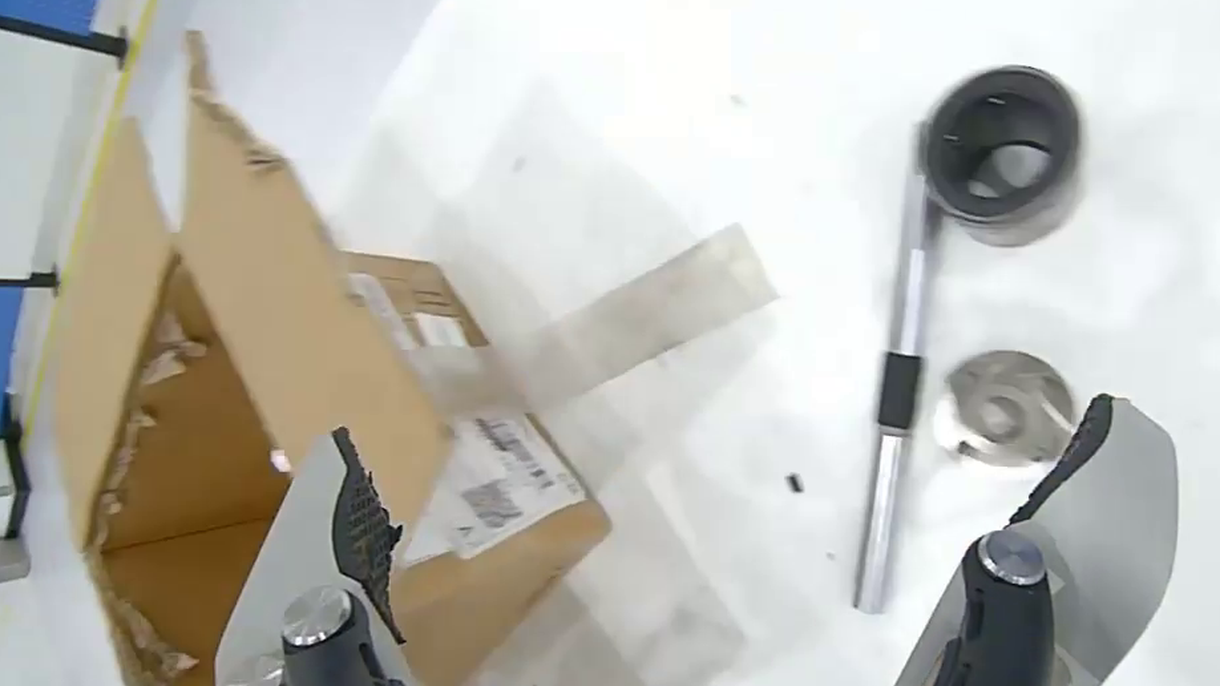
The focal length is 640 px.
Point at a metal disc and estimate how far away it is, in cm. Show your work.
Pixel: (997, 403)
Opposite edges: (990, 464), (1027, 354)
Span in the image = sqrt((1027 - 990)**2 + (464 - 354)**2) = 116 px
True span ~ 4.8 cm
Distance from the camera = focal length * true span / span in the image = 640 * 4.8 / 116 = 26.5 cm
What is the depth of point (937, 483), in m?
0.291
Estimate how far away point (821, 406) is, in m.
0.321
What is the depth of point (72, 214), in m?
2.903
